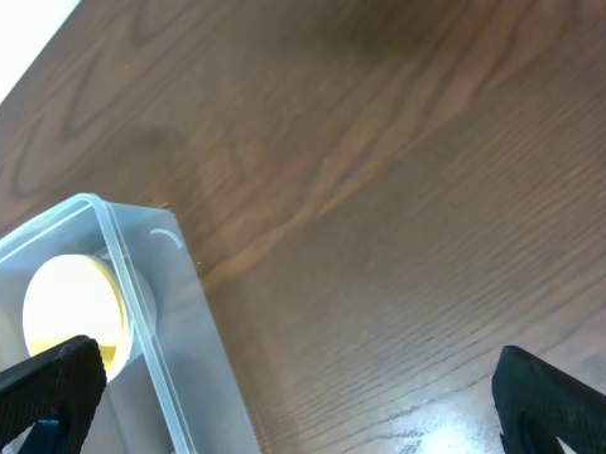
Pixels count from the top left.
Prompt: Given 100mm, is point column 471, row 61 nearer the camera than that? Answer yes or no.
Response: No.

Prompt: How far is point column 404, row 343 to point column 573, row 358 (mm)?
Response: 108mm.

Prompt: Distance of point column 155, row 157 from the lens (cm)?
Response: 39.6cm.

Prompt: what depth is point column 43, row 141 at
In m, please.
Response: 0.457m.

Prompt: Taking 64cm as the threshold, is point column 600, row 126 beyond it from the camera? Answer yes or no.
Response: No.

